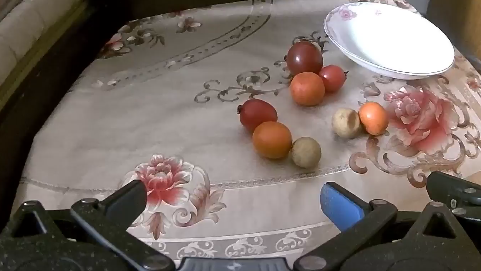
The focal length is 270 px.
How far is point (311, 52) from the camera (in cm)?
25.6
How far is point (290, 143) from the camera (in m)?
0.206
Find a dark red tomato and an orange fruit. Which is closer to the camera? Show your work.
Dark red tomato: pixel (253, 112), depth: about 22.5 cm
Orange fruit: pixel (271, 138), depth: about 20.4 cm
Comparison: 20.4 < 22.5
Answer: orange fruit
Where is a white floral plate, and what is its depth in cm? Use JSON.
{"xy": [391, 41], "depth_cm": 29.9}
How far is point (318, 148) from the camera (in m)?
0.200
